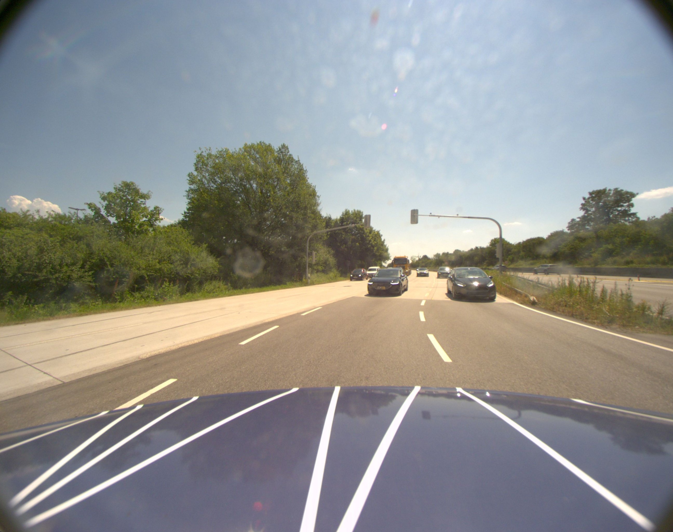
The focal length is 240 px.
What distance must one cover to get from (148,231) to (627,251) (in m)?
52.0

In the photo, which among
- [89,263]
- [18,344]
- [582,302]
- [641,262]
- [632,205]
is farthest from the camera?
[632,205]

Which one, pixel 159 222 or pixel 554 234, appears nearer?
pixel 159 222

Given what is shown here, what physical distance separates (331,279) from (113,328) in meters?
26.1

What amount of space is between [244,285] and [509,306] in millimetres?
17537

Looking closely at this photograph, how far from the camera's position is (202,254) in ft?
55.5

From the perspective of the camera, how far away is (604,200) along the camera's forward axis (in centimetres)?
4025

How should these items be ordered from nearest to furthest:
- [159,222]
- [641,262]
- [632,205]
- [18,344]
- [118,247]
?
[18,344] < [118,247] < [159,222] < [641,262] < [632,205]

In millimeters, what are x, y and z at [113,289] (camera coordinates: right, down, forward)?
(-11539, 1090, 12175)

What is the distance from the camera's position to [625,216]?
39.1 metres

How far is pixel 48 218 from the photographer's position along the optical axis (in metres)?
12.5

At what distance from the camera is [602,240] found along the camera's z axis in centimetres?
3596

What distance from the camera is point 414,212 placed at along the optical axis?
2099 cm

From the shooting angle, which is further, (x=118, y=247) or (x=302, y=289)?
(x=302, y=289)

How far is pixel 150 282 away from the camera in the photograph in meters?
13.6

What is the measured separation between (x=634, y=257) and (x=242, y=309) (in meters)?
44.8

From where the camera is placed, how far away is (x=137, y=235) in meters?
16.5

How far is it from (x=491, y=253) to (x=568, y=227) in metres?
36.0

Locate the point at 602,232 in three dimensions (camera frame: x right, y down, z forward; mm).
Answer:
(39388, -5392, 35177)

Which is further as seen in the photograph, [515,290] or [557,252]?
[557,252]

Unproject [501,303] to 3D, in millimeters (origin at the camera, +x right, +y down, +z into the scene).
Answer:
(7031, 1503, 10133)

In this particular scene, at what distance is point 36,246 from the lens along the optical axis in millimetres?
9893

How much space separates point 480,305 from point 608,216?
174 ft
